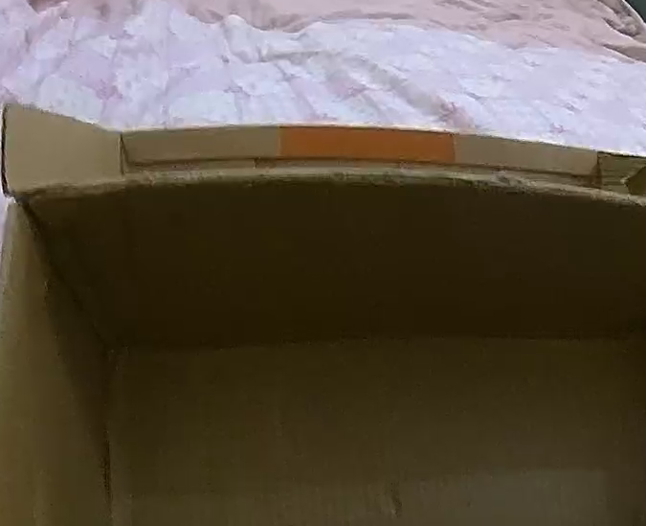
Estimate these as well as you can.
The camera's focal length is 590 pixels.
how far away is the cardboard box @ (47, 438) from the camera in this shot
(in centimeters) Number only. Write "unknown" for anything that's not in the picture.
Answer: 13.3
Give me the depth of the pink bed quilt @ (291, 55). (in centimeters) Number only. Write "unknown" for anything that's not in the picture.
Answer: 68.6
